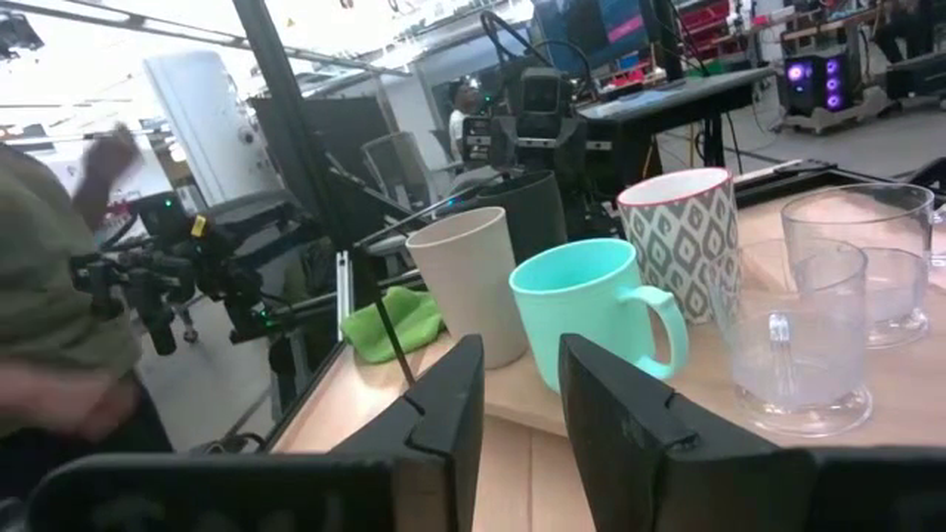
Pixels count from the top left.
Along where the gripper points, the separation between its tips and the beige-grey cup at <461, 249> is 24.8 centimeters.
From the fingertips, the distance to the mug at <583, 294> comes to 18.4 centimeters.
To reach the beige-grey cup at <461, 249>, the hand has to go left.
